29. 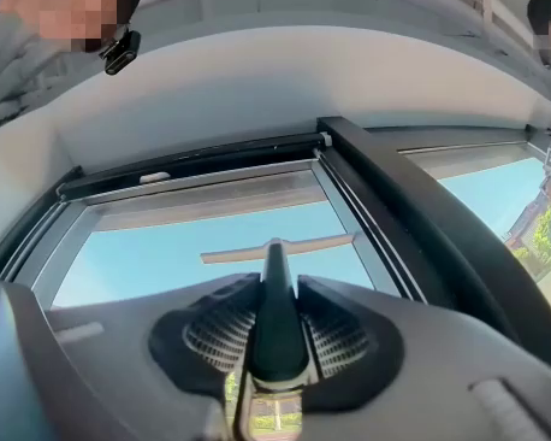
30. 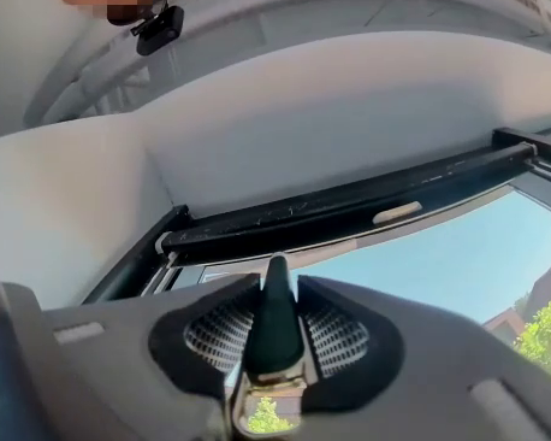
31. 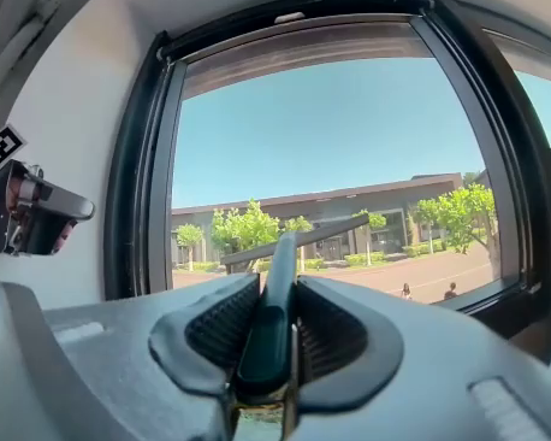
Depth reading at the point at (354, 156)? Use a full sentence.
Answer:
The point at (354, 156) appears at a camera distance of 340 mm.
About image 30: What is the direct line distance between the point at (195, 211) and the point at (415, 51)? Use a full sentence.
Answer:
A string stretched from the point at (195, 211) to the point at (415, 51) would measure 588 mm.
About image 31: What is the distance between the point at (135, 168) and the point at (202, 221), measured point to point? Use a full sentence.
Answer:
Taking depth into account, the point at (135, 168) and the point at (202, 221) are 207 mm apart.
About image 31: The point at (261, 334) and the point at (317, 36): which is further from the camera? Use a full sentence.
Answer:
Of the two, the point at (261, 334) and the point at (317, 36), the farther is the point at (317, 36).
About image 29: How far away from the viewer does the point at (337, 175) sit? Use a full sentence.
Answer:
The estimated depth of the point at (337, 175) from the camera is 302 mm.
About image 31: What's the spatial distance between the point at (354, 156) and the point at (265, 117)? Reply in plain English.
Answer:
Straight-line distance, the point at (354, 156) to the point at (265, 117): 231 mm.
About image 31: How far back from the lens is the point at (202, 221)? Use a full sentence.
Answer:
In camera coordinates, the point at (202, 221) has a depth of 430 mm.
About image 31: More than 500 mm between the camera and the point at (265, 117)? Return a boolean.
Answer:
False
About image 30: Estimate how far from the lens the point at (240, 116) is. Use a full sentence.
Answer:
The camera sees the point at (240, 116) at a depth of 299 mm.
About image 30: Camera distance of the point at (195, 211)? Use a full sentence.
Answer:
Looking through the camera, the point at (195, 211) is about 412 mm away.
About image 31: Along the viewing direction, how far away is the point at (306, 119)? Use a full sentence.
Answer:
The depth of the point at (306, 119) is 367 mm.
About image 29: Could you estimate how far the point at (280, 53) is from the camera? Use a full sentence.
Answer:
The point at (280, 53) is at a depth of 311 mm.
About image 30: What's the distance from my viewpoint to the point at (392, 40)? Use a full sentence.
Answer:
Relative to the camera, the point at (392, 40) sits at a depth of 203 mm.
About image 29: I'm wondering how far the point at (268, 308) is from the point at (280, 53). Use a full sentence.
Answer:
The distance separating the point at (280, 53) and the point at (268, 308) is roughly 475 mm.
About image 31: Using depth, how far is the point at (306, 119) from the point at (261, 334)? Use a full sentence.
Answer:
A straight line from the point at (306, 119) to the point at (261, 334) would be 404 mm long.
